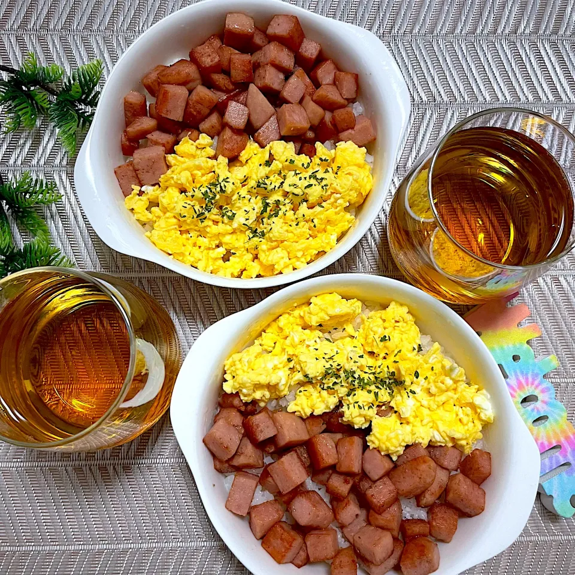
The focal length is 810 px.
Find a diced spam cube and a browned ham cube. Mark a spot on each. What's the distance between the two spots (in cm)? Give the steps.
Diced spam cube: pixel (241, 493), depth ≈ 46.4 cm
Browned ham cube: pixel (414, 476), depth ≈ 46.3 cm
Difference in the image plane ≈ 9.9 cm
Depth difference = 46.4 - 46.3 = 0.1 cm
Distance = √(difference in the image plane² + depth difference²) = √(9.9² + 0.1²) = 9.9 cm
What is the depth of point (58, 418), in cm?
46.6
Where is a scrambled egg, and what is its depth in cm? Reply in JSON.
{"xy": [362, 375], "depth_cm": 47.1}
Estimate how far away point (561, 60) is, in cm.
53.6
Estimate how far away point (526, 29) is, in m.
0.537
